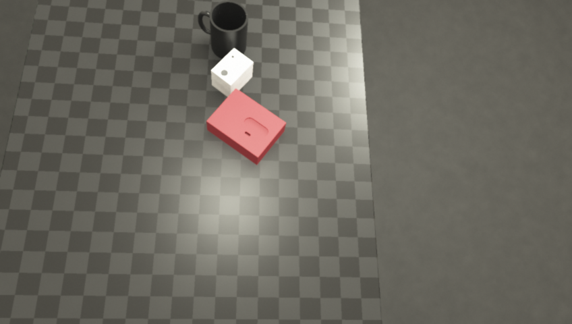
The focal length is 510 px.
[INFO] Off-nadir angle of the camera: 23 deg
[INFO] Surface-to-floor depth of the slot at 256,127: 0.3 cm
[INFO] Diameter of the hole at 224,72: 1.6 cm
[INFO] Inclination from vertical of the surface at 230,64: 90 deg
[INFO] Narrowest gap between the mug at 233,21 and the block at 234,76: 0.9 cm
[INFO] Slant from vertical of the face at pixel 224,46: 0 deg
